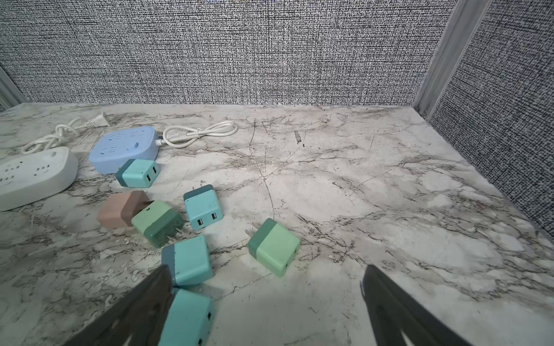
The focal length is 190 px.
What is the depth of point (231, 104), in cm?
57.4
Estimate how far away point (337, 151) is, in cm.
36.4
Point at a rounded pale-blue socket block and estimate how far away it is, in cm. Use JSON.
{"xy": [125, 150], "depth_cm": 33.4}
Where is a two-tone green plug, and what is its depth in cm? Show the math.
Pixel: (274, 254)
Opposite edges: (255, 232), (292, 260)
Span in pixels = √((292 - 255)² + (260 - 232)²) = 46 px
Physical span ≈ 4.8 cm
Depth = focal length · physical span / span in pixels = 190 · 4.8 / 46 = 19.8 cm
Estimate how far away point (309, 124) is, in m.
0.440
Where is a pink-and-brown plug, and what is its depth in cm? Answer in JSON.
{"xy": [120, 212], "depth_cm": 24.3}
